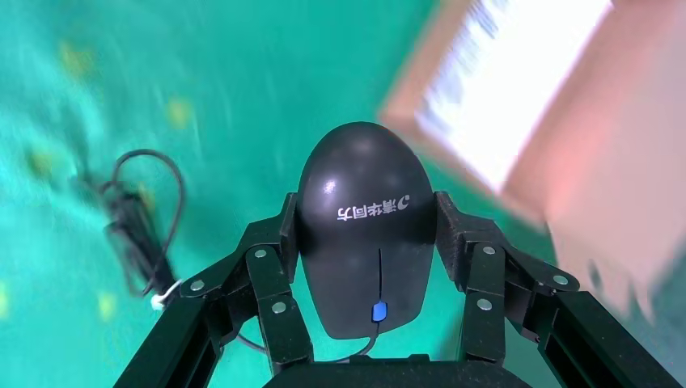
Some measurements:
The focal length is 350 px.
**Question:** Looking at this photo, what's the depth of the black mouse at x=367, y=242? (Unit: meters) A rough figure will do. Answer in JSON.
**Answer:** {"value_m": 0.14}

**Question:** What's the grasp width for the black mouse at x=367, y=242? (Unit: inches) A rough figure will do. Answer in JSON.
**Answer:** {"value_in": 2}

